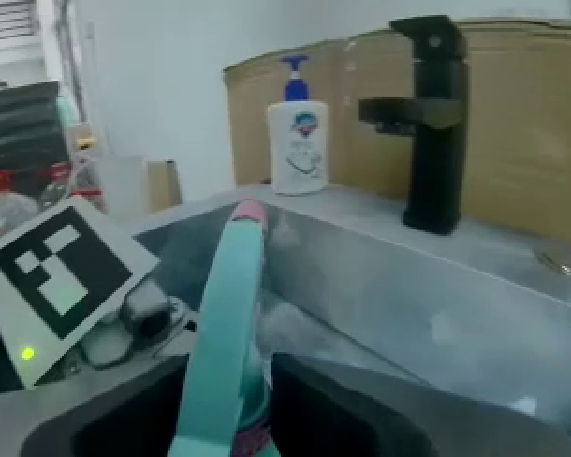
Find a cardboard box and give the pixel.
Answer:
[538, 117]

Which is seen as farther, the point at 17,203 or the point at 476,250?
the point at 17,203

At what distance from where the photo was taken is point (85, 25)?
3.979 feet

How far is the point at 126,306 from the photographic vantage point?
0.424ft

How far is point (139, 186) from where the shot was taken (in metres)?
0.986

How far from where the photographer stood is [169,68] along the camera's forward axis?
2.332ft

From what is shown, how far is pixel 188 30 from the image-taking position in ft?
1.942

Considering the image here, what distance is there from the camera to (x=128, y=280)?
13.6 centimetres

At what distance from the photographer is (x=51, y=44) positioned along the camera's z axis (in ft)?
9.973

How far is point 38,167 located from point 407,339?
49.36 inches

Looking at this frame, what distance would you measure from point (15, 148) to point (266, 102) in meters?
1.036

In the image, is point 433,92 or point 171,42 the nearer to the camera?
point 433,92

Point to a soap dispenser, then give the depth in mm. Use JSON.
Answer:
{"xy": [296, 141], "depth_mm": 339}

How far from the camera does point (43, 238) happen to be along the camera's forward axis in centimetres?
11.8

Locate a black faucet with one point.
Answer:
(427,124)

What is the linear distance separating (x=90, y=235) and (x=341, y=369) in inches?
5.63

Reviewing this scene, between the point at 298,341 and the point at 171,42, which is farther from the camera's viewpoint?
the point at 171,42

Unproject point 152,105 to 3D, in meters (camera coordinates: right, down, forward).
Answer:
(-0.454, -0.433, 0.862)

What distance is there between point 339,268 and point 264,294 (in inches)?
5.39

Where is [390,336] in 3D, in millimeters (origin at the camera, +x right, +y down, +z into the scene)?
(106, 106, 273)
